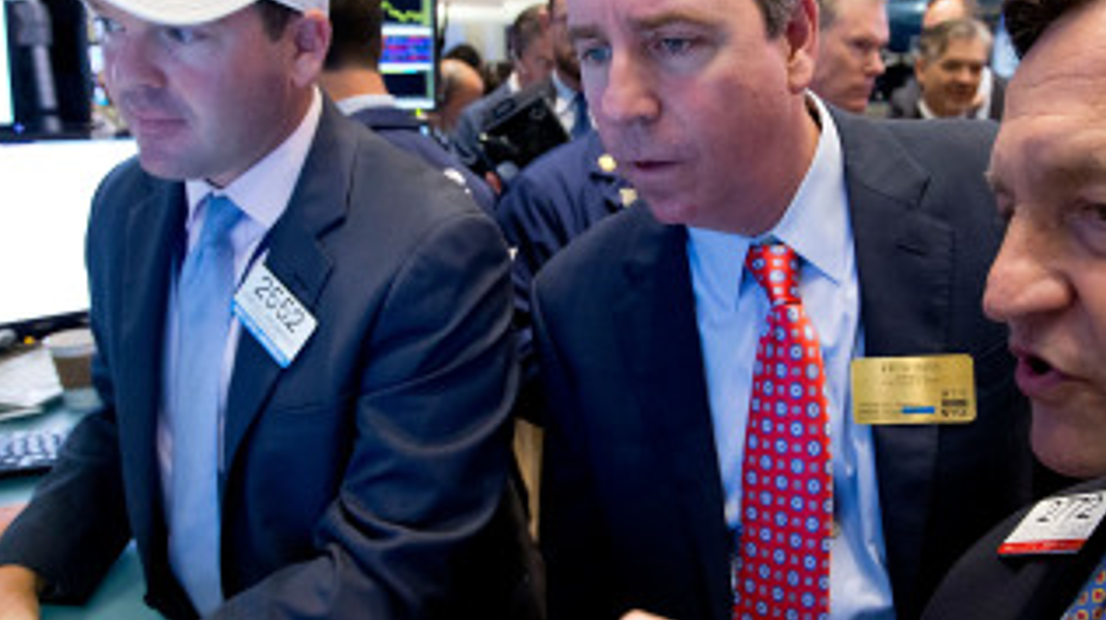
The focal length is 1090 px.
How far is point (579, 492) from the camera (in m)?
1.05
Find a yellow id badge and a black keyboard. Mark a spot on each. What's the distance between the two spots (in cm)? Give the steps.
Yellow id badge: pixel (915, 390), depth ≈ 90.8 cm
Black keyboard: pixel (5, 453), depth ≈ 122.5 cm
Offset across the image ≈ 93.4 cm
Depth offset = 122.5 - 90.8 = 31.7 cm
Total distance = √(offset across the image² + depth offset²) = √(93.4² + 31.7²) = 98.6 cm
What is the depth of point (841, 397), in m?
0.94
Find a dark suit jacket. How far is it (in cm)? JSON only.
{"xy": [299, 464], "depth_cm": 91.3}
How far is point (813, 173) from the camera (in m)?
0.96
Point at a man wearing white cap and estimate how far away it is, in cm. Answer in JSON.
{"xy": [246, 366], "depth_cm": 93.2}
